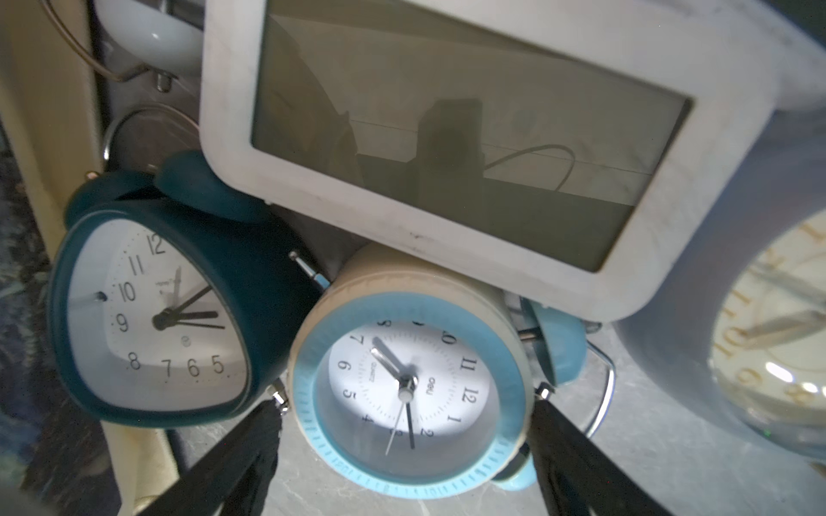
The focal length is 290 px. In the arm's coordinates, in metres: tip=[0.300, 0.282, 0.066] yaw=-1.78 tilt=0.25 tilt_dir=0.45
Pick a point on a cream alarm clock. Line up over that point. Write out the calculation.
Cream alarm clock: at (409, 383)
Where the gripper would land: (409, 400)
Error right in the picture ≈ 0.000 m
Error up in the picture ≈ 0.005 m
Picture right, in the arm's axes = (cos(yaw), sin(yaw)) = (cos(-1.78), sin(-1.78)) = (-0.208, -0.978)
Picture up, in the arm's axes = (-sin(yaw), cos(yaw)) = (0.978, -0.208)
Move = error right × picture right + error up × picture up = 0.000 × (-0.208, -0.978) + 0.005 × (0.978, -0.208) = (0.005, -0.001) m
Goal = tip + move = (0.300, 0.282) + (0.005, -0.001) = (0.305, 0.281) m
Length of the move = √(0.005² + (-0.001)²) = 0.005 m
Lined up before the move (within 0.02 m)? 0.005 < 0.02, so yes
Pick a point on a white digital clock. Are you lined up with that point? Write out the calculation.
White digital clock: at (447, 148)
Where the gripper would land: (409, 400)
Error right in the picture ≈ 0.010 m
Error up in the picture ≈ 0.079 m
Picture right, in the arm's axes = (cos(yaw), sin(yaw)) = (cos(-1.78), sin(-1.78)) = (-0.208, -0.978)
Picture up, in the arm's axes = (-sin(yaw), cos(yaw)) = (0.978, -0.208)
Move = error right × picture right + error up × picture up = 0.010 × (-0.208, -0.978) + 0.079 × (0.978, -0.208) = (0.075, -0.026) m
Goal = tip + move = (0.300, 0.282) + (0.075, -0.026) = (0.375, 0.256) m
Length of the move = √(0.075² + (-0.026)²) = 0.079 m
Lined up (within 0.02 m)? 0.079 ≥ 0.02, so no
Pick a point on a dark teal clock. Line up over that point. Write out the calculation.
Dark teal clock: at (152, 313)
Where the gripper would land: (409, 400)
Error right in the picture ≈ -0.100 m
Error up in the picture ≈ 0.023 m
Picture right, in the arm's axes = (cos(yaw), sin(yaw)) = (cos(-1.78), sin(-1.78)) = (-0.208, -0.978)
Picture up, in the arm's axes = (-sin(yaw), cos(yaw)) = (0.978, -0.208)
Move = error right × picture right + error up × picture up = -0.100 × (-0.208, -0.978) + 0.023 × (0.978, -0.208) = (0.043, 0.093) m
Goal = tip + move = (0.300, 0.282) + (0.043, 0.093) = (0.343, 0.375) m
Length of the move = √(0.043² + 0.093²) = 0.102 m
Lined up before the move (within 0.02 m)? 0.102 ≥ 0.02, so no
